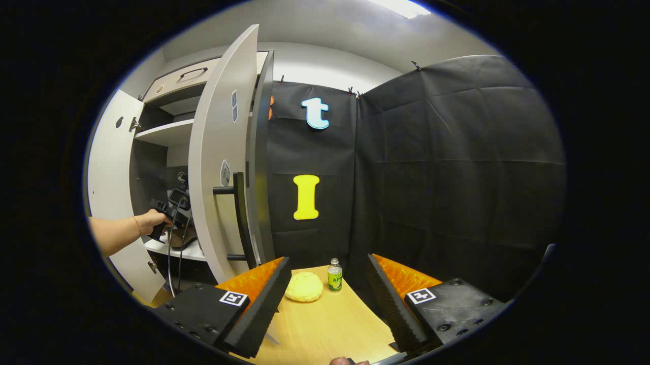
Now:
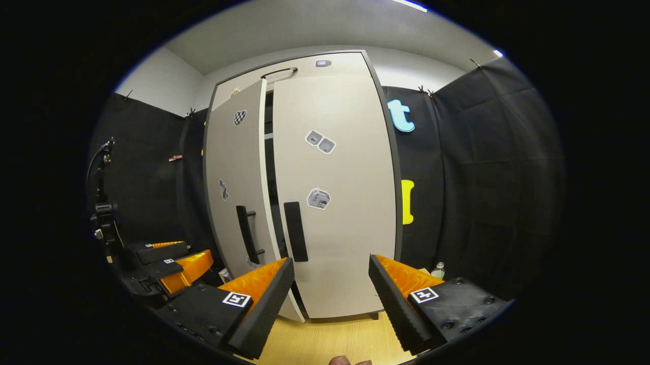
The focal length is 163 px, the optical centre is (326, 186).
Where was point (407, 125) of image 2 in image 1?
[321, 123]
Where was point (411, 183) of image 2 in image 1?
[316, 179]
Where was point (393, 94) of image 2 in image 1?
[317, 92]
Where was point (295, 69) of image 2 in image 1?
[206, 68]
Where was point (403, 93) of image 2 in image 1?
[329, 93]
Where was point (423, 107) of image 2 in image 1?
[345, 107]
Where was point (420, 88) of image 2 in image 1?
[350, 89]
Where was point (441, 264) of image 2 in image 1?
[335, 261]
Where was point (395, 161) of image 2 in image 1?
[252, 149]
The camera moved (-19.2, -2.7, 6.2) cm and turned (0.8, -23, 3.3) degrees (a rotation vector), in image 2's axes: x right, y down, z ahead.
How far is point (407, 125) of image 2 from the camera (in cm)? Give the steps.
Same point in image 1: (321, 123)
Lens distortion: too large to triangulate
Depth by eye ~ 93.5 cm
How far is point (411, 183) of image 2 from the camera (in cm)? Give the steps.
Same point in image 1: (316, 179)
Lens distortion: too large to triangulate
Depth by eye ~ 97.3 cm
